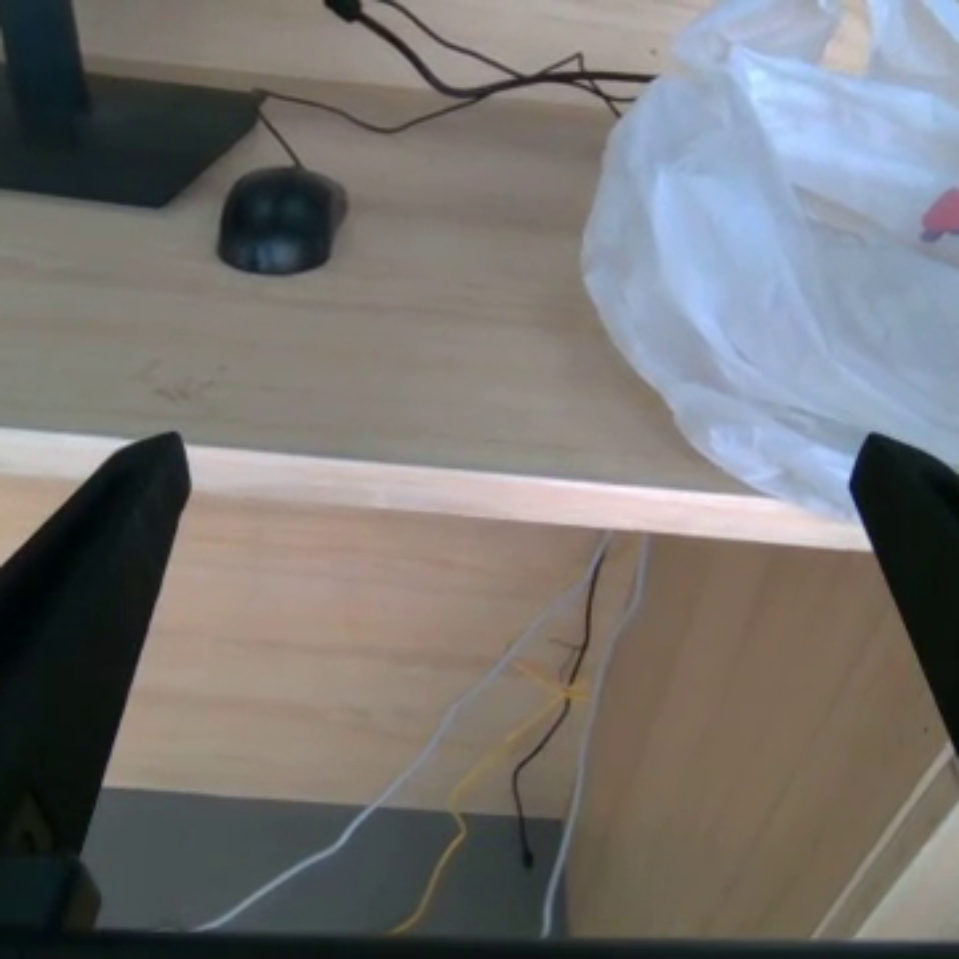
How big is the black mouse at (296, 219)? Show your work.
Real size: about 5.6 cm
Opposite edges: (222, 219), (342, 219)
Size in pixels = 342 - 222 = 120 px
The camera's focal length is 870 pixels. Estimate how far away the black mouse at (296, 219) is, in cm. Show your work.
Distance from the camera = focal length * real size / size in pixels = 870 * 5.6 / 120 = 40.6 cm
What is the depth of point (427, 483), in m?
0.28
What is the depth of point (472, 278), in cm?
41.2
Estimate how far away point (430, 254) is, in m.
0.43
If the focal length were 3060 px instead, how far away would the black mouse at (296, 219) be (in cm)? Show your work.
Distance from the camera = focal length * real size / size in pixels = 3060 * 5.6 / 120 = 142.8 cm
